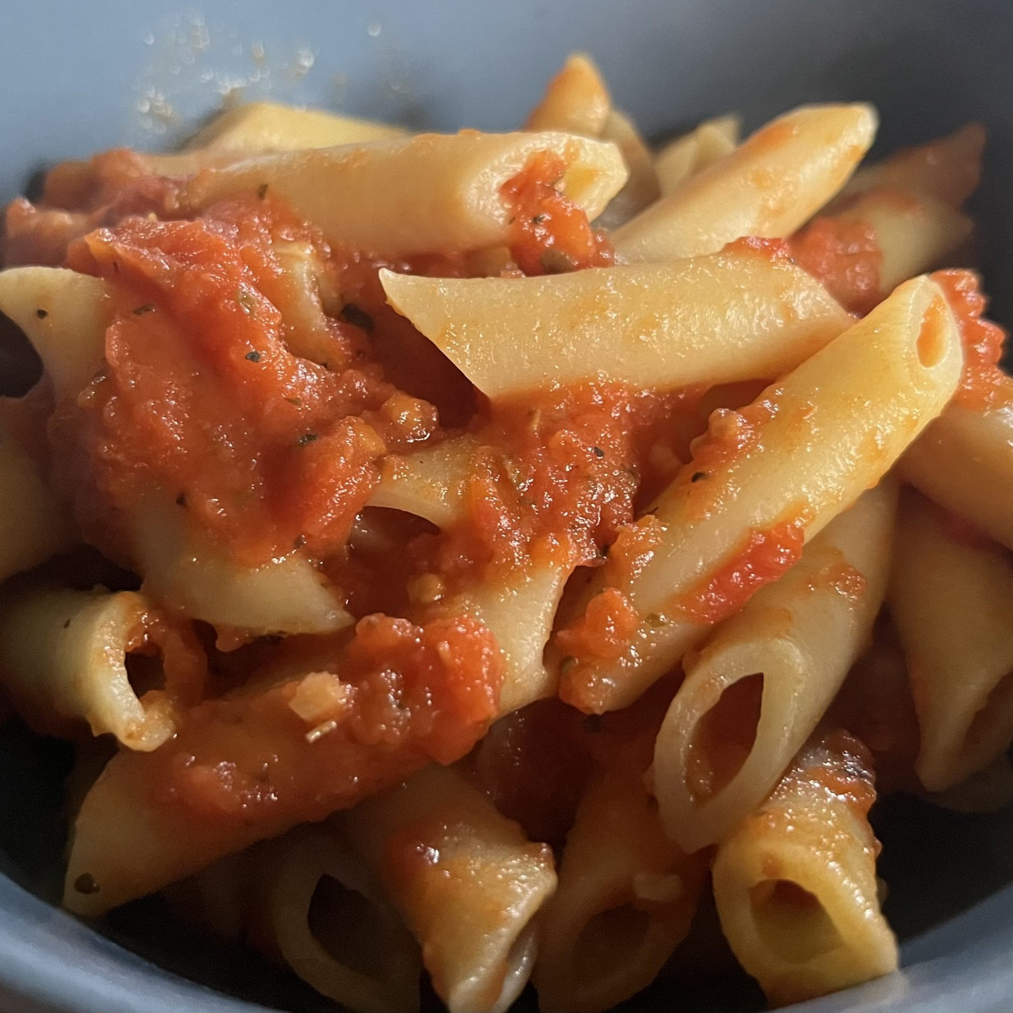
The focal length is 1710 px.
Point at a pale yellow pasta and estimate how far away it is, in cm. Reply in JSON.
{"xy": [627, 322], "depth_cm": 16.1}
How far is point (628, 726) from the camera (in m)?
0.16
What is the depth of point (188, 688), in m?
0.16
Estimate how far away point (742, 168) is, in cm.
18.6
